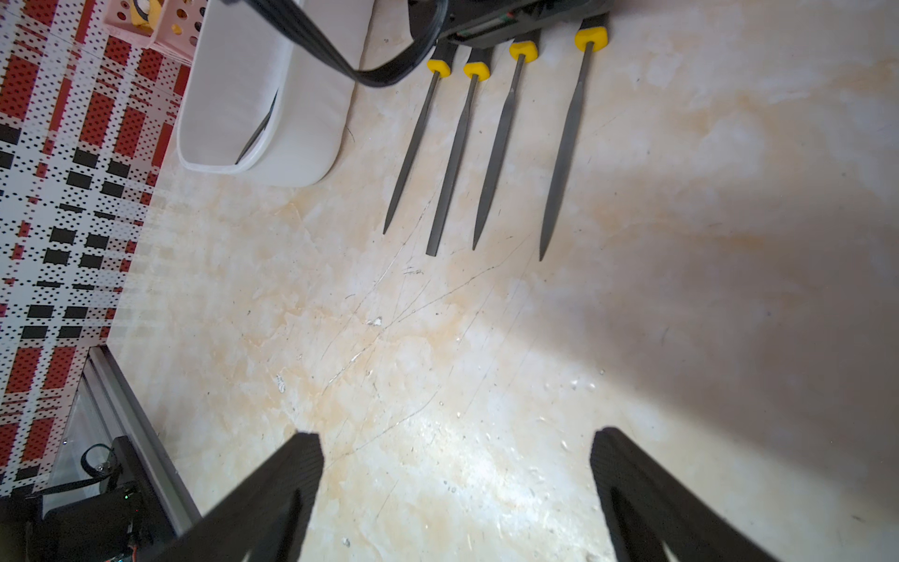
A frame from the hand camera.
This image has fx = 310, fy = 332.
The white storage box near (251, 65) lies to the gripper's left.
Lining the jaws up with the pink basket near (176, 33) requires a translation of 0.278 meters to the left and 0.150 meters up.
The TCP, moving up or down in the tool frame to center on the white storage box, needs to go 0.125 meters up.
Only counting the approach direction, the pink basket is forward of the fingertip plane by 0.314 meters.
